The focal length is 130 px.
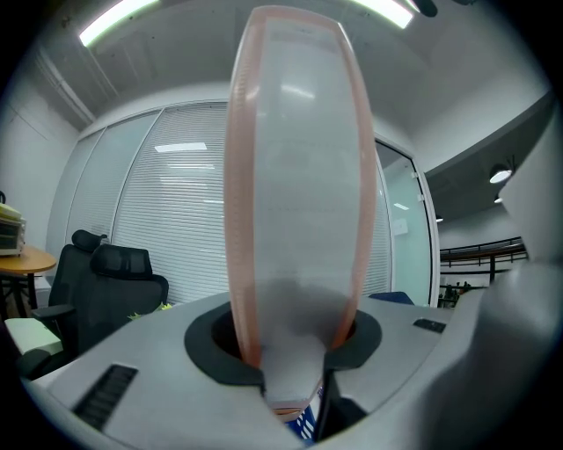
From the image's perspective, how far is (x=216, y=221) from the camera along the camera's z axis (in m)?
0.72

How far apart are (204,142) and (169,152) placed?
0.29m

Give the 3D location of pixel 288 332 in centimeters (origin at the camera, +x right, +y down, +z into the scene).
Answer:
(0.5, 5.8, 5.8)

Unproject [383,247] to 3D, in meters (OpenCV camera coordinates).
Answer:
(0.817, 0.198, 0.896)

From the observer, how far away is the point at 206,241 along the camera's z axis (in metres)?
0.69

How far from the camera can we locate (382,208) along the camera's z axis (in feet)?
3.20

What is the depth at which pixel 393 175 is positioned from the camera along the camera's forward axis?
1344 mm

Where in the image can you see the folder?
(299,177)

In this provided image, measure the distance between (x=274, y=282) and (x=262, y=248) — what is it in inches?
0.62

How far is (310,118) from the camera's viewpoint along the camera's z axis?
41mm

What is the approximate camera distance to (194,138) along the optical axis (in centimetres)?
82.1

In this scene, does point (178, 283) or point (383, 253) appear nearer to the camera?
point (178, 283)

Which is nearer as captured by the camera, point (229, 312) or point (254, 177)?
point (254, 177)

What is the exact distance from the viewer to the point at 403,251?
121.9 centimetres

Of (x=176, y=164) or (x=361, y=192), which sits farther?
(x=176, y=164)

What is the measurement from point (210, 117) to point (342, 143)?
139.0cm

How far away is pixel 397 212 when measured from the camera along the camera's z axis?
1.32 metres

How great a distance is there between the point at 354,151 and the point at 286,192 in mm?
32
